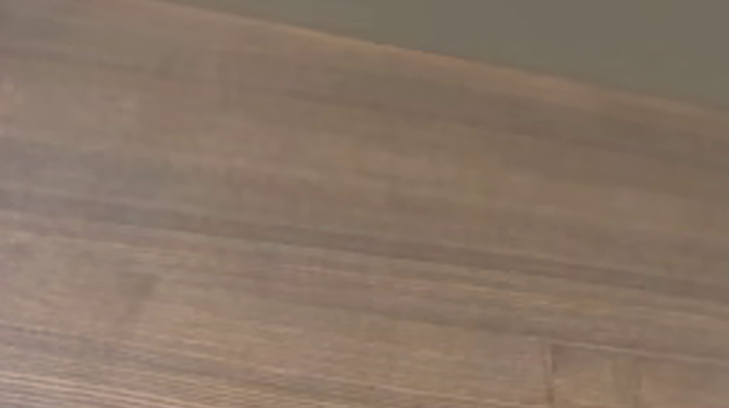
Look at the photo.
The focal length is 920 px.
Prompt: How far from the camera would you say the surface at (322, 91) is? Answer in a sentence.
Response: Seen from the camera, the surface at (322, 91) lies at a depth of 53.3 cm.

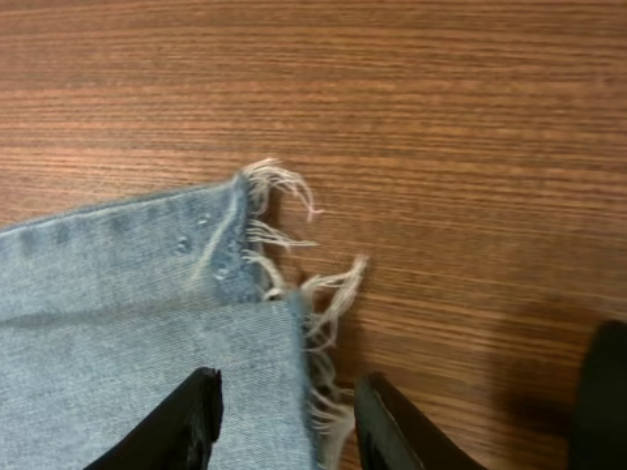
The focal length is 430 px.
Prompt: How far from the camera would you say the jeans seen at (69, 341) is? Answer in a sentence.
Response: Seen from the camera, the jeans seen at (69, 341) lies at a depth of 15.1 cm.

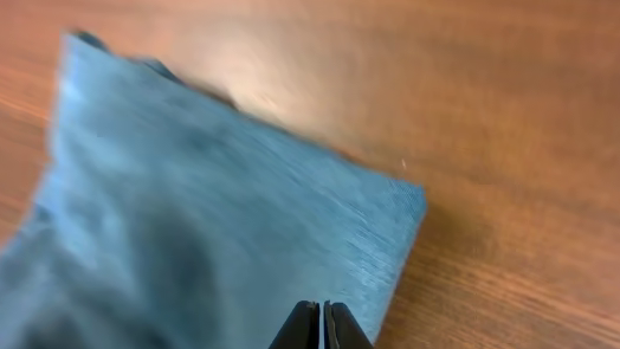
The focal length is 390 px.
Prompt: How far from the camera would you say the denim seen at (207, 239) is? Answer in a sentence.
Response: Seen from the camera, the denim seen at (207, 239) lies at a depth of 22.4 cm.

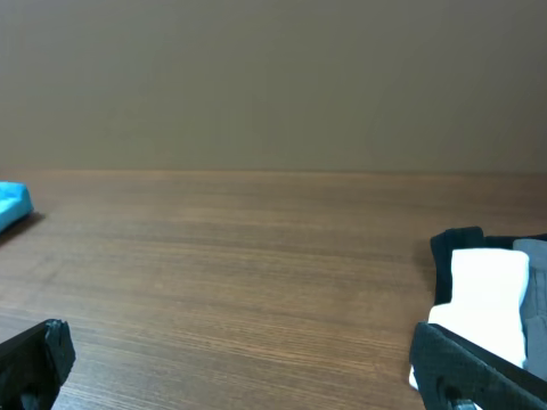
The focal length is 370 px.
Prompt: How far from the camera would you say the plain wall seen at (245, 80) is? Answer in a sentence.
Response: Seen from the camera, the plain wall seen at (245, 80) lies at a depth of 56.8 cm.

